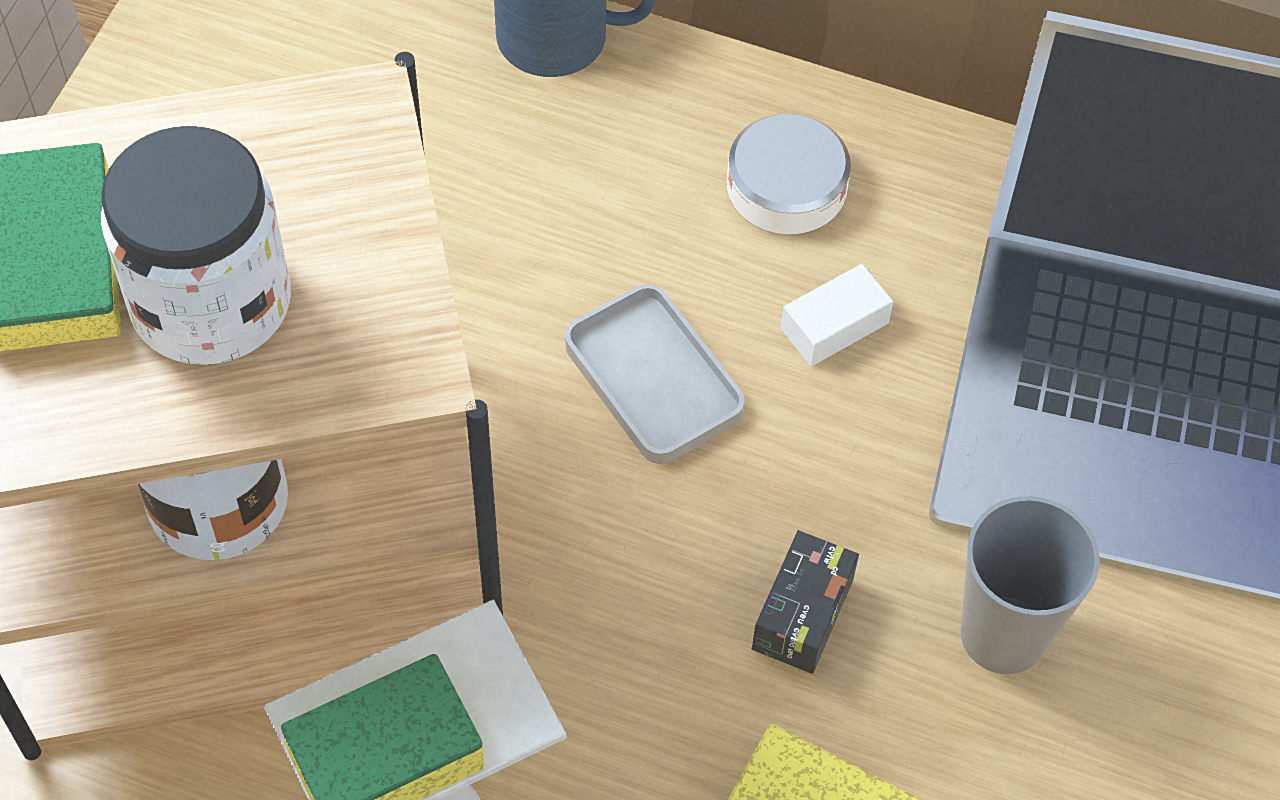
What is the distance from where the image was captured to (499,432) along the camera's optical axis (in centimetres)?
154.3

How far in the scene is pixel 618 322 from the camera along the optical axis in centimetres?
158.4

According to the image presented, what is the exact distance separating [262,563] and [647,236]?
437mm

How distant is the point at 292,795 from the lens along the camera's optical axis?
1.414 m

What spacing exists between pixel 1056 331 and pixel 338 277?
0.567 m

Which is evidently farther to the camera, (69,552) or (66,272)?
(69,552)

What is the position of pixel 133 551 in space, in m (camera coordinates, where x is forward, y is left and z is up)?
(1.306, 0.284, -0.085)

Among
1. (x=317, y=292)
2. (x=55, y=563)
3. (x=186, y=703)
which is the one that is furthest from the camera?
(x=186, y=703)

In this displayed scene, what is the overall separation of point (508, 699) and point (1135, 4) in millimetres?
700

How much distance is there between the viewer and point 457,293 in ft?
5.238

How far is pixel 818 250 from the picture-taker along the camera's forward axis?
1620mm

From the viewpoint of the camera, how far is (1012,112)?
1.766m

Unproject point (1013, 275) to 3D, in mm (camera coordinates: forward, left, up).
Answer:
(1599, -256, 85)

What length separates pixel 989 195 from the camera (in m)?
1.646

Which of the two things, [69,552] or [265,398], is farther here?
[69,552]

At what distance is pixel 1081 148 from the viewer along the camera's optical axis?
1527 mm

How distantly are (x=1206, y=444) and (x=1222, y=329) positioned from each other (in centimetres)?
9.3
